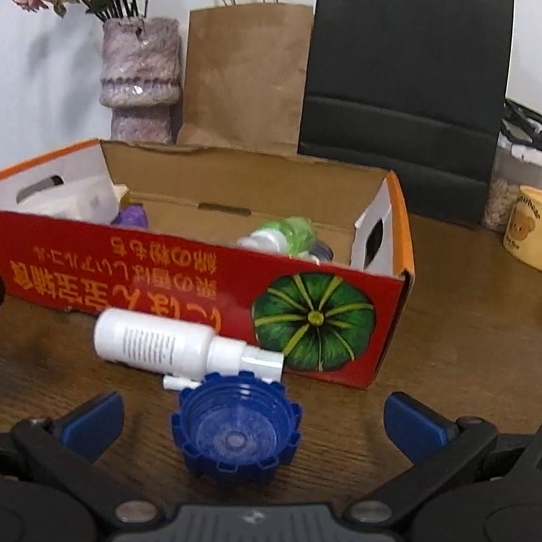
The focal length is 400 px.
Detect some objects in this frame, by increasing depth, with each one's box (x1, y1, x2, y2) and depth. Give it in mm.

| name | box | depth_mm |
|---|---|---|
| blue plastic cap | [171, 372, 302, 486] | 140 |
| green bottle | [237, 216, 316, 256] | 260 |
| flower vase | [100, 17, 181, 143] | 513 |

